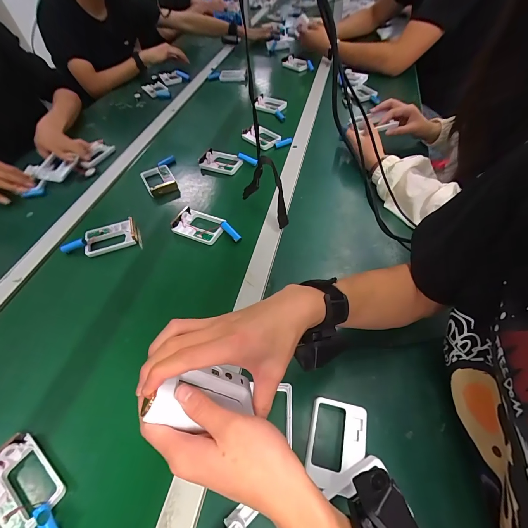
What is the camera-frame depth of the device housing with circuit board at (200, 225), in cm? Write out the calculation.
Opposite edges: (175, 217), (221, 234)
True size parallel to the image plane: about 10.0 cm
Size in the image = sqrt((221 - 175)^2 + (234 - 217)^2) = 49 px
Focal length: about 290 px
Distance = focal length * true size / size in the image = 290 * 10.0 / 49 = 59.2 cm
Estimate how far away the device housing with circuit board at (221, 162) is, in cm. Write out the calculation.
Opposite edges: (200, 157), (241, 166)
True size parallel to the image plane: about 10.6 cm
Size in the image = sqrt((241 - 200)^2 + (166 - 157)^2) = 42 px
Distance = focal length * true size / size in the image = 290 * 10.6 / 42 = 73.2 cm
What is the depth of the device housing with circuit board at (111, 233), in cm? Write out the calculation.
Opposite edges: (84, 246), (138, 230)
True size parallel to the image plane: about 11.4 cm
Size in the image = sqrt((138 - 84)^2 + (246 - 230)^2) = 56 px
Distance = focal length * true size / size in the image = 290 * 11.4 / 56 = 59.0 cm
